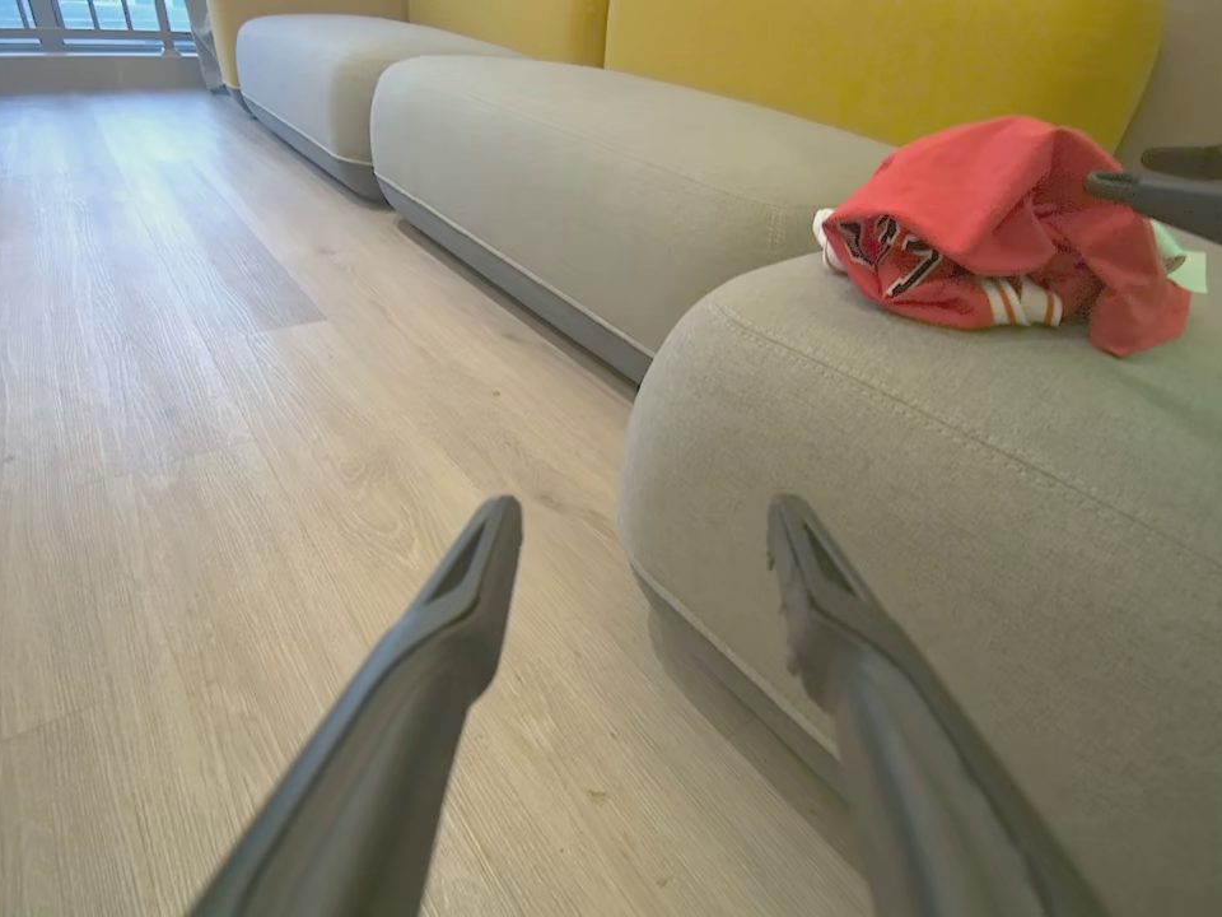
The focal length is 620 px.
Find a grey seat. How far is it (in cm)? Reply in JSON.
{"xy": [1058, 511], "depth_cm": 27.4}
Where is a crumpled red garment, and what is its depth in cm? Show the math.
Position in the image: (996, 217)
Edge pixels: (847, 199), (1161, 251)
Span in the image = √((1161 - 847)² + (251 - 199)²) = 318 px
Actual span ≈ 15.9 cm
Distance from the camera = focal length · actual span / span in the image = 620 · 15.9 / 318 = 31.0 cm
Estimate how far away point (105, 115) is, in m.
2.04
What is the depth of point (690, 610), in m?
0.46
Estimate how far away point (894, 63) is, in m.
1.03
